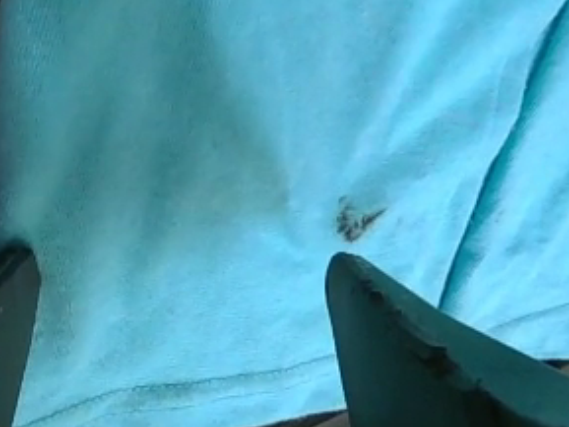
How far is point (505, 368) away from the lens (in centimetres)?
9.6

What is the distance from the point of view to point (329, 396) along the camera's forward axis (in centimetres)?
22.1

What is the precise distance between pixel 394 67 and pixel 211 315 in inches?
2.70

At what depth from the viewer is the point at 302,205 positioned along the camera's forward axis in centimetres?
16.8

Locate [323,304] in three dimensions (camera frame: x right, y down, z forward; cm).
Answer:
(0.9, 2.2, 19.3)

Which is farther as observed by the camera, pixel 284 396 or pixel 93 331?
pixel 284 396

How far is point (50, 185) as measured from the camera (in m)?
0.134

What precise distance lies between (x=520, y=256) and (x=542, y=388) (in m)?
0.138

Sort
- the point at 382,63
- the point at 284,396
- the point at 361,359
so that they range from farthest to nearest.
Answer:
the point at 284,396, the point at 382,63, the point at 361,359

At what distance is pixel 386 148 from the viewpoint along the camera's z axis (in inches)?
6.70

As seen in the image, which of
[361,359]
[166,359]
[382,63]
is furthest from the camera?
[166,359]

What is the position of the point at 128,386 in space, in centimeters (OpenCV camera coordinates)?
(-3.7, 4.1, 17.9)

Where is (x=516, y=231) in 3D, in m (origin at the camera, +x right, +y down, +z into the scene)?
(0.061, 0.004, 0.214)

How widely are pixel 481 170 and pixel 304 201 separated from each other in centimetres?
4.9

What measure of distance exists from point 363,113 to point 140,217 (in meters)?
0.050

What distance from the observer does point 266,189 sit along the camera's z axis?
0.161 meters

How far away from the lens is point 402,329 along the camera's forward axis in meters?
0.108

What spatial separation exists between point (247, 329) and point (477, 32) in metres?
0.085

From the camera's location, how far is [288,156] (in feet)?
0.518

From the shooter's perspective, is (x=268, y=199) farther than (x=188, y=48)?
Yes

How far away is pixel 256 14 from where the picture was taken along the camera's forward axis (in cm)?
13.4

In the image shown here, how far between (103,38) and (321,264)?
83 millimetres

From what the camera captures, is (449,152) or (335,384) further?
(335,384)
